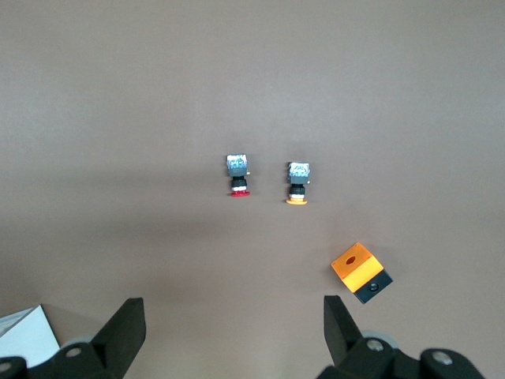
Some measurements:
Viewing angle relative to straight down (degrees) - 10 degrees
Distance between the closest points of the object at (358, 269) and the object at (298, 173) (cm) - 13 cm
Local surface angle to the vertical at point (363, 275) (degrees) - 82 degrees
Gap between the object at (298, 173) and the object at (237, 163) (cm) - 7 cm
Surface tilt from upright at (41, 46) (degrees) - 90 degrees
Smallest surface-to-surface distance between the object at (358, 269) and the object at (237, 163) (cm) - 21 cm
